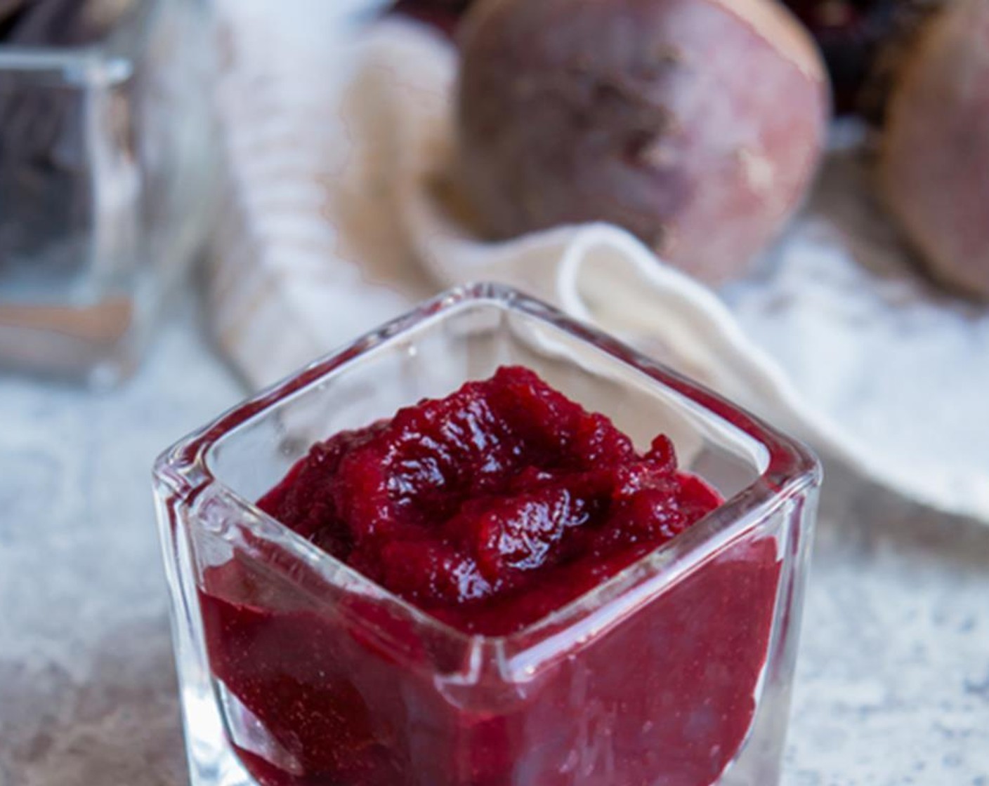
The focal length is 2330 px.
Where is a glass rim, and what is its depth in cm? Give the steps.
Pixel: (574, 614)
Endpoints: (164, 456), (811, 485)
Size in pixels = √((811 - 164)² + (485 - 456)²) = 648 px
Physical size ≈ 7.3 cm
Distance from the camera = focal length · physical size / size in pixels = 2330 · 7.3 / 648 = 26.2 cm
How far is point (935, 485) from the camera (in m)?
0.336
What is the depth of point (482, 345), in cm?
30.5
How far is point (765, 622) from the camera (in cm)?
26.7
